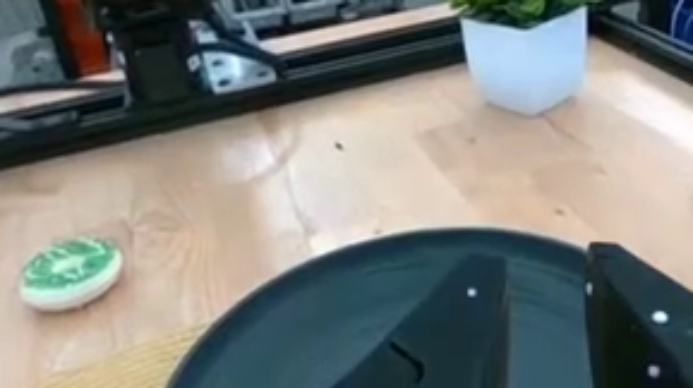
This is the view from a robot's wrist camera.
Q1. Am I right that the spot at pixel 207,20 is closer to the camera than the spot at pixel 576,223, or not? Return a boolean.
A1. False

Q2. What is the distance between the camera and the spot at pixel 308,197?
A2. About 481 mm.

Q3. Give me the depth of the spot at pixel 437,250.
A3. About 366 mm.

